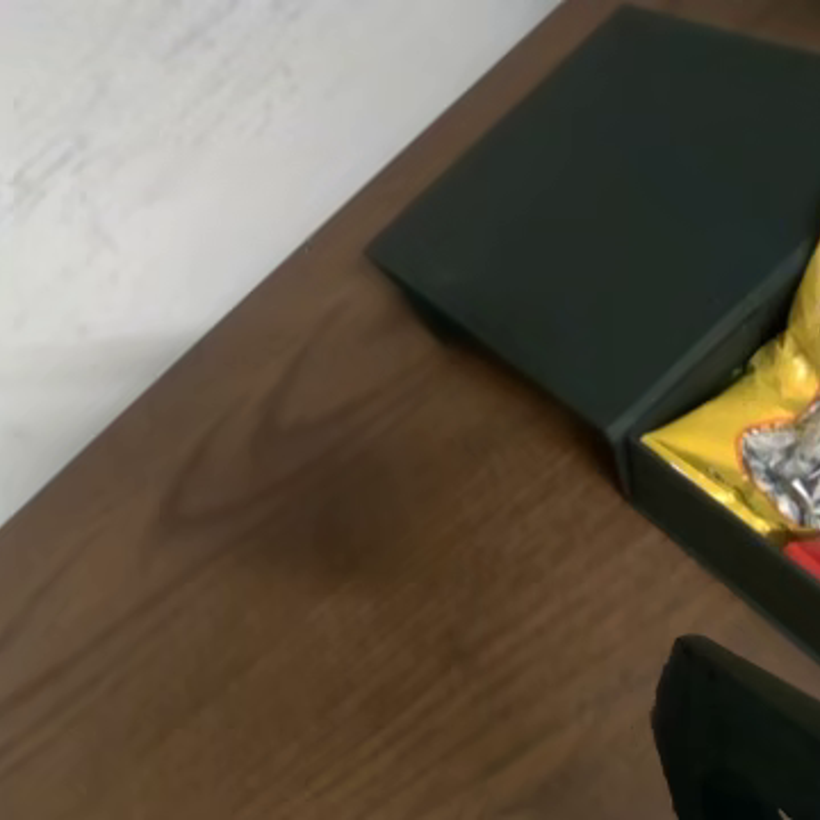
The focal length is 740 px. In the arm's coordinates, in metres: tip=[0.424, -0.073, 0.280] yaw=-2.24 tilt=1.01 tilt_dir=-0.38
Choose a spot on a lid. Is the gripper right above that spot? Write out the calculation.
Lid: at (632, 201)
Where the gripper would land: (570, 771)
Gap right in the picture ≈ 0.072 m
Gap up in the picture ≈ 0.232 m
Picture right, in the arm's axes = (cos(yaw), sin(yaw)) = (cos(-2.24), sin(-2.24)) = (-0.620, -0.784)
Picture up, in the arm's axes = (-sin(yaw), cos(yaw)) = (0.784, -0.620)
Move = gap right × picture right + gap up × picture up = 0.072 × (-0.620, -0.784) + 0.232 × (0.784, -0.620) = (0.137, -0.200) m
Goal = tip + move = (0.424, -0.073) + (0.137, -0.200) = (0.561, -0.273) m
Length of the move = √(0.137² + (-0.200)²) = 0.242 m
Lined up (within 0.02 m)? 0.242 ≥ 0.02, so no
